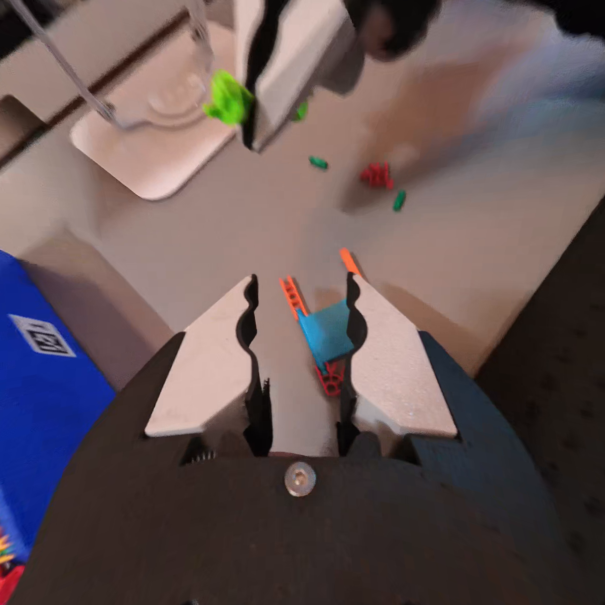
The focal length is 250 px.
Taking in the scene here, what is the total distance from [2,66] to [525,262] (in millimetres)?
664

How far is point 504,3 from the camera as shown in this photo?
10.80 inches

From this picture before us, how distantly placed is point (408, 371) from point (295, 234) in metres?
0.174

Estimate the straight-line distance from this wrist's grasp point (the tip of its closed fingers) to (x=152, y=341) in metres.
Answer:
0.147

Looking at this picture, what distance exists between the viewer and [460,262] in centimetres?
20.2

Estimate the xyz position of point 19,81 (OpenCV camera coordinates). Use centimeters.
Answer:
(-36.9, -28.7, 33.1)

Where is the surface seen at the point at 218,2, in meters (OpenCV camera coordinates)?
(-0.109, -0.391, 0.331)

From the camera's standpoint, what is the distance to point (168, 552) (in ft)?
0.133

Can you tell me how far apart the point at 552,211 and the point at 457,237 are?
0.078 metres

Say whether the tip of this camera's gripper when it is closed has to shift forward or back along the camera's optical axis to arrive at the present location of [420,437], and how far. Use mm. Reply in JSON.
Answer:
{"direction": "back", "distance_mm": 91}

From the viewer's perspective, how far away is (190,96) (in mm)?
273

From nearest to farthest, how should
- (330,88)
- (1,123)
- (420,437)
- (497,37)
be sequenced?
(420,437), (330,88), (497,37), (1,123)

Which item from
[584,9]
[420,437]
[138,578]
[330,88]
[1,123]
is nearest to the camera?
[138,578]

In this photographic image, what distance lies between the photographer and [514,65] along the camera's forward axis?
9.87 inches

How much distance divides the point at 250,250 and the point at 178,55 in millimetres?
278

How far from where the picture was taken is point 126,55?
0.322m

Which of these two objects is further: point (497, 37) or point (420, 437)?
point (497, 37)

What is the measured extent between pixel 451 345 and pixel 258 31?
0.212 m

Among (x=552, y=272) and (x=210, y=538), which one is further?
(x=552, y=272)

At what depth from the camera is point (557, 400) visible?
0.499ft

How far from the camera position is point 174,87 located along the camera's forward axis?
28.0cm

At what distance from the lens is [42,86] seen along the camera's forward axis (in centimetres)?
32.3

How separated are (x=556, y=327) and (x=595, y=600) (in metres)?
0.139

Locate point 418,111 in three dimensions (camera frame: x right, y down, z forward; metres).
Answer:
(0.114, -0.187, 0.248)

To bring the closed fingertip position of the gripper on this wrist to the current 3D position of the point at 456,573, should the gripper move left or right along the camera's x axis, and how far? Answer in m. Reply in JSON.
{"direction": "right", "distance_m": 0.023}

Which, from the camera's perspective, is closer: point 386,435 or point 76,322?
point 386,435

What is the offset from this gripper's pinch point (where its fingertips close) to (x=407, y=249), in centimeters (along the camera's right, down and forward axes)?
(8.7, -2.9, 5.9)
